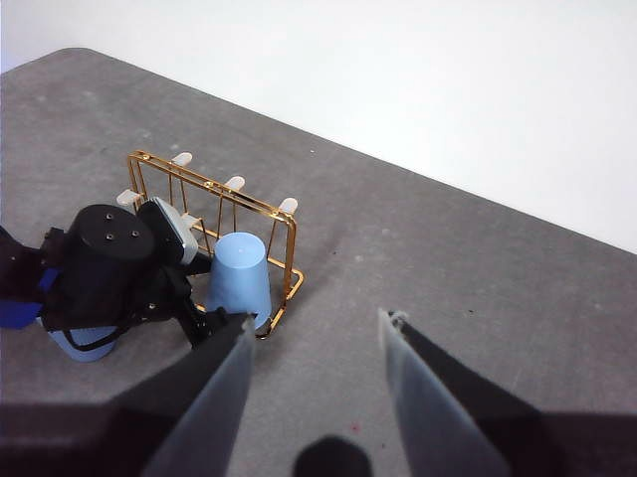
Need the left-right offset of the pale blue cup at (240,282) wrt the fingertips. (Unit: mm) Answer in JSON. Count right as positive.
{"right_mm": -93}
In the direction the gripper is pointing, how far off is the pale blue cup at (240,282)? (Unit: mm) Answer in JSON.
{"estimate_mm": 325}
